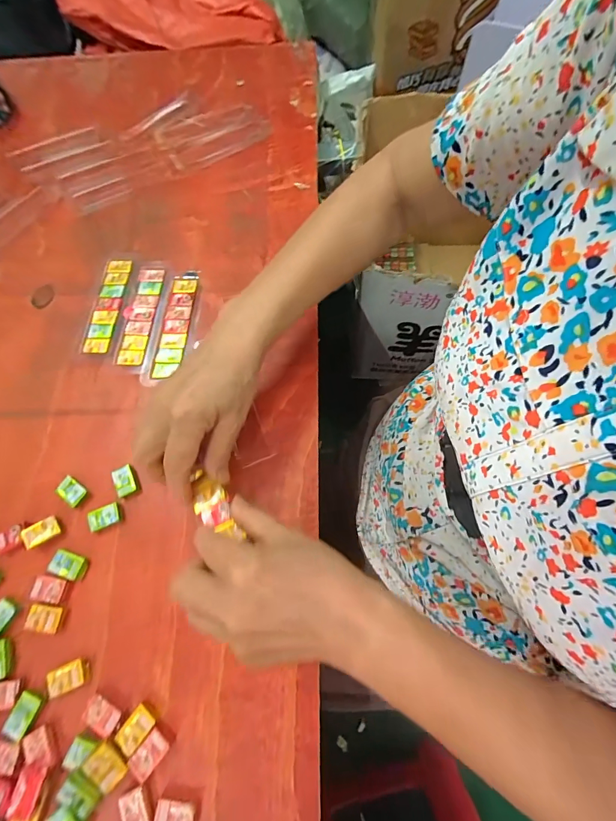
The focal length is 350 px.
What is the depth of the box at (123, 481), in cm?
31.2
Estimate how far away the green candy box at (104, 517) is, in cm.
30.2
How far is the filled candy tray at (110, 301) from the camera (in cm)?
37.8
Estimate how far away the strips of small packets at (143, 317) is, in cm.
36.9
